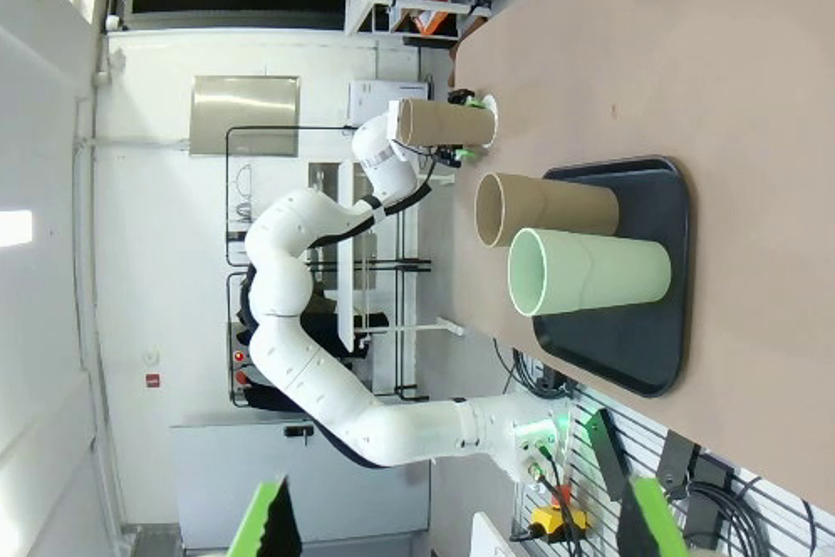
which is nearer, the black tray or the mint cup located at (560,270)
Answer: the mint cup
Tell me the width of the mint cup located at (560,270) in the real world.
Answer: about 72mm
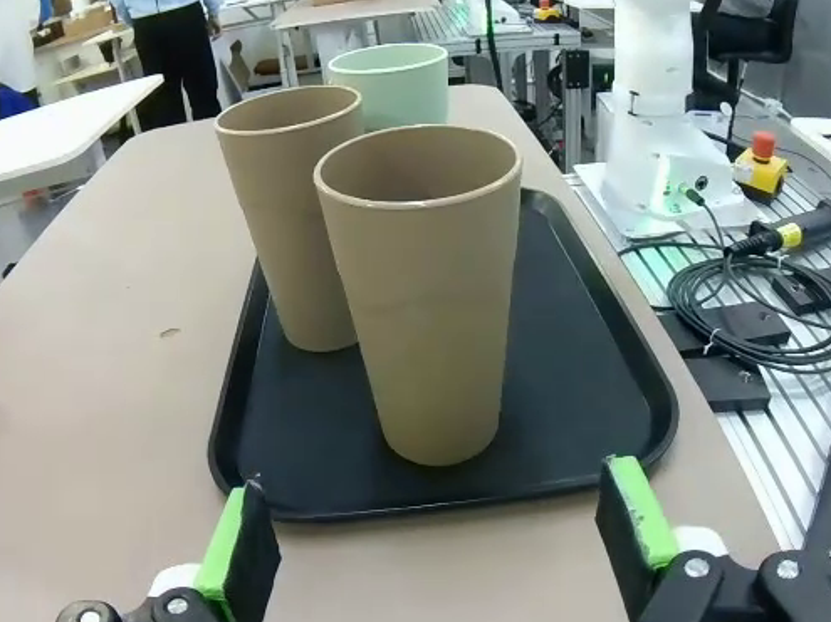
which is nearer, the black tray or the tan cup located at (415,208)
Answer: the tan cup
Tell me the width of the tan cup located at (415,208) in the real world.
Answer: about 70mm
